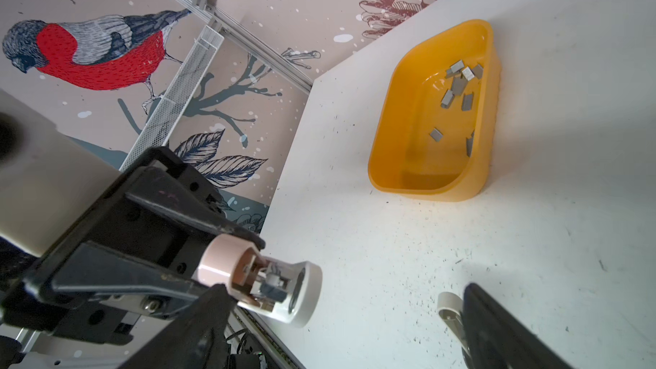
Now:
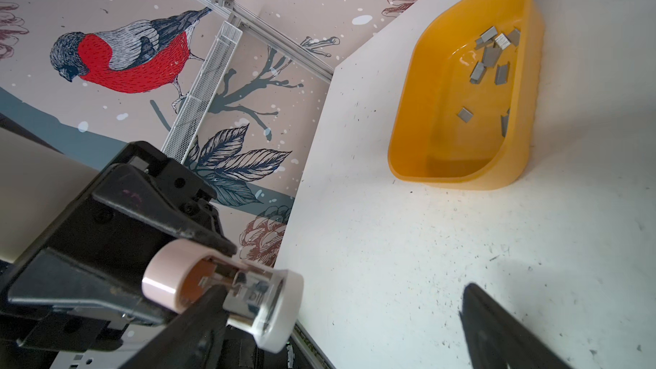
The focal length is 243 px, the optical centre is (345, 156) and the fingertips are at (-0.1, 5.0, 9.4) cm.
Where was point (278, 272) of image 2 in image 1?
[296, 264]
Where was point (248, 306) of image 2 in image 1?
[278, 291]
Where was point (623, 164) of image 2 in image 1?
[558, 182]
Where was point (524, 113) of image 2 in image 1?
[485, 136]
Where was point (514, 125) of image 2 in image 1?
[478, 147]
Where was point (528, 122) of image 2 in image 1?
[488, 145]
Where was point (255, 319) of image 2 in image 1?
[276, 305]
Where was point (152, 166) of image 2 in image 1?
[170, 170]
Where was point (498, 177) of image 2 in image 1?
[464, 190]
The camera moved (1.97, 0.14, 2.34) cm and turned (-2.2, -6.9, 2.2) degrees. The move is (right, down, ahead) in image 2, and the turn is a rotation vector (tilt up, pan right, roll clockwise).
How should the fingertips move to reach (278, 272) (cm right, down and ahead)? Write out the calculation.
Match in image 1: (296, 264)
Lens distortion: small
With the camera's turn undone = (296, 264) rotated by (2.2, 6.9, -2.2) degrees = (330, 253)
Shift in x = 330 - 278 = 52 px
Pixels from centre = 330 - 345 = -15 px
Depth = (focal length × move right - pixels from centre × move ahead) / shift = (243 × 1.97 - (-15) × 2.34) / 52 = (478.71 - (-35.1)) / 52 = 513.81 / 52 = 9.9 cm
Right of the camera ≈ -2.7 cm
Down from the camera ≈ 4.4 cm
Offset = (right, down, depth) - fingertips = (-2.7, 4.4, 9.9) - (-0.1, 5.0, 9.4) = (-2.6, -0.6, 0.5) cm
Between the fingers? maybe
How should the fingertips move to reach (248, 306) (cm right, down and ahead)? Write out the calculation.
Match in image 1: (278, 291)
Lens distortion: small
With the camera's turn undone = (278, 291) rotated by (2.2, 6.9, -2.2) degrees = (314, 278)
Shift in x = 314 - 248 = 66 px
Pixels from centre = 314 - 345 = -31 px
Depth = (focal length × move right - pixels from centre × move ahead) / shift = (243 × 1.97 - (-31) × 2.34) / 66 = (478.71 - (-72.54)) / 66 = 551.25 / 66 = 8.4 cm
Right of the camera ≈ -3.3 cm
Down from the camera ≈ 4.8 cm
Offset = (right, down, depth) - fingertips = (-3.3, 4.8, 8.4) - (-0.1, 5.0, 9.4) = (-3.2, -0.2, -1.0) cm
Between the fingers? maybe
